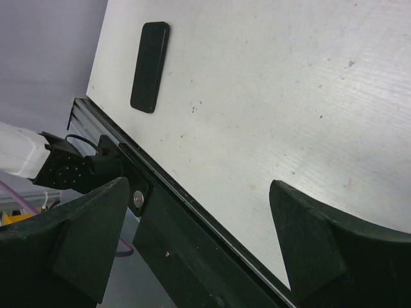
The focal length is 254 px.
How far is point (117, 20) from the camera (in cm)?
51.5
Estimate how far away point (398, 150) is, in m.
0.200
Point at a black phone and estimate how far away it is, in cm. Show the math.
Location: (149, 67)
Edges: (142, 111), (157, 22)
Apparent size = √((157 - 142)² + (111 - 22)²) = 90 px
Actual size ≈ 14.5 cm
Distance from the camera = focal length × actual size / apparent size = 254 × 14.5 / 90 = 40.9 cm
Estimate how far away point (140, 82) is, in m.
0.439
